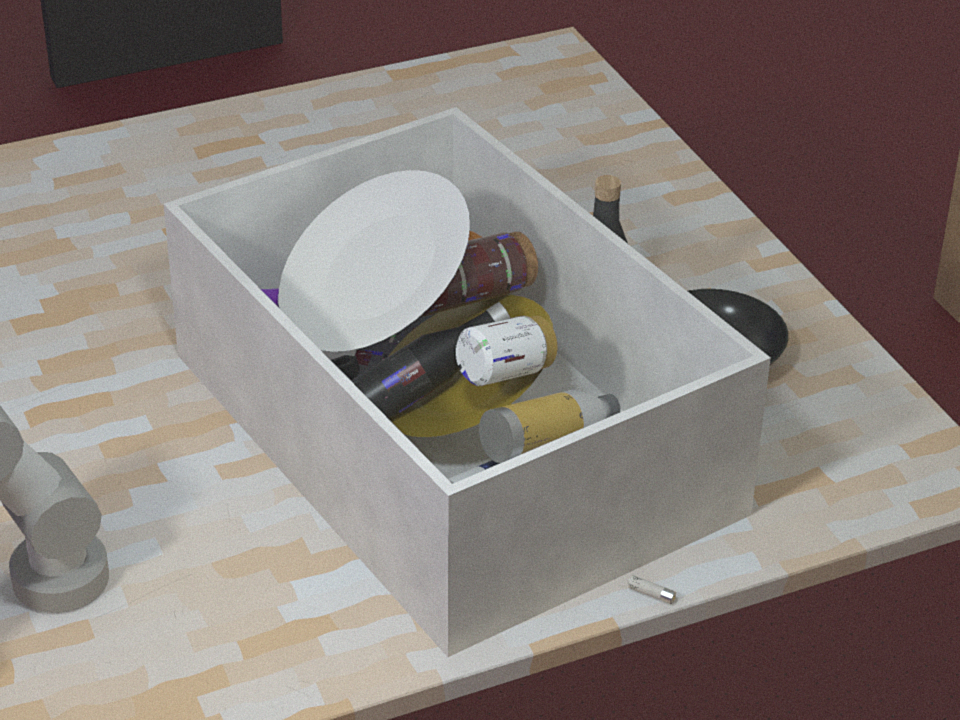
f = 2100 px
**Give the depth of the bottle at x=541, y=422 relative to the camera. Use meters. Just the number.**
2.3

**If I'm looking through this camera, how far away is the nut at x=347, y=365 in meters? Just the number.**
2.5

**How much extra depth does the point at x=418, y=161 have over the battery at x=652, y=589 in meters? Just the number.**
0.4

**Roughly how far is the battery at x=652, y=589 from the bottle at x=541, y=422 in the actual scene in meters? Just the number.**
0.2

**Estimate the camera's range to the plate at x=375, y=259. Use meters. Just the number.**
2.4

**I'd like the distance from the camera to the point at x=927, y=494. Use meters. Just the number.**
2.4

